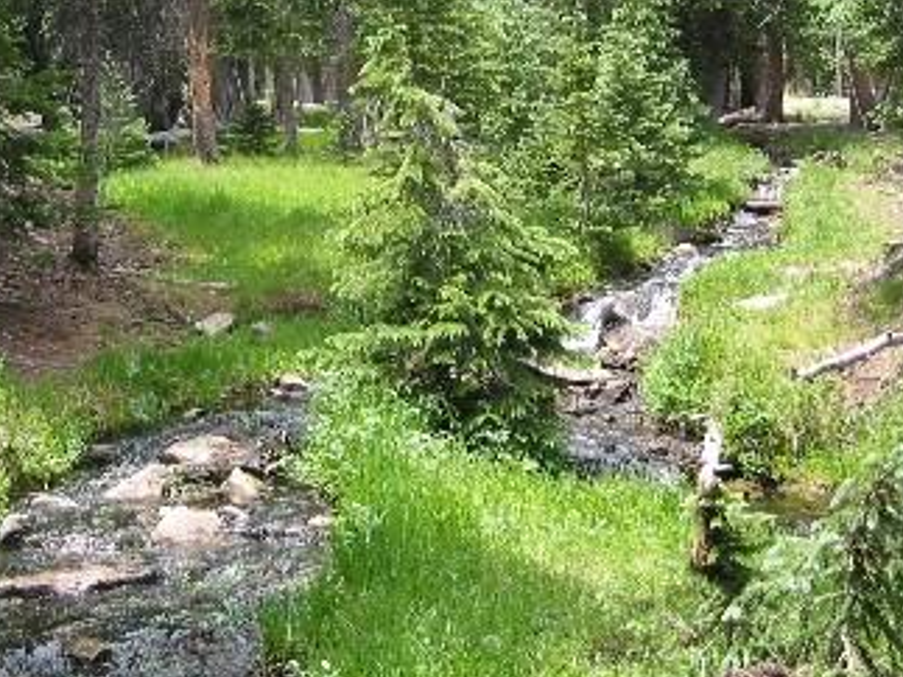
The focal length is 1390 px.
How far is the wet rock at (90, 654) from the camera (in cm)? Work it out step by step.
Edge pixels: (63, 651), (112, 651)
True size ~ 28.8 cm
Size in pixels = 112 - 63 = 49 px
Distance = focal length * true size / size in pixels = 1390 * 28.8 / 49 = 817.0 cm
